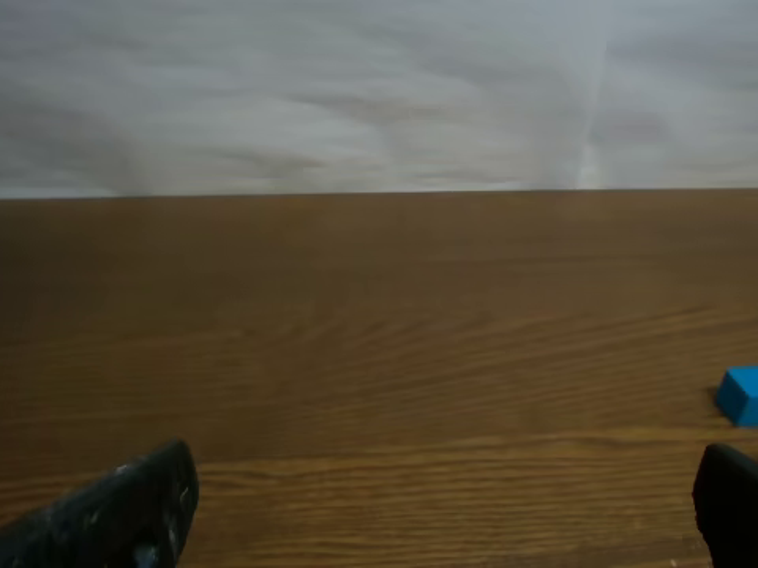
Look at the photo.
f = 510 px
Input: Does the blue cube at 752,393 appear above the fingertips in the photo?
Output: Yes.
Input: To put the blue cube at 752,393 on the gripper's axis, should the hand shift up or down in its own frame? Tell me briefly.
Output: Move the gripper down.
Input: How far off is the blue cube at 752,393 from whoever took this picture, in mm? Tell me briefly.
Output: The depth of the blue cube at 752,393 is 314mm.
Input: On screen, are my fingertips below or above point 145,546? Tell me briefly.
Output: The fingertips appear above point 145,546 in the shot.
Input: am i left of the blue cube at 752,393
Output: yes
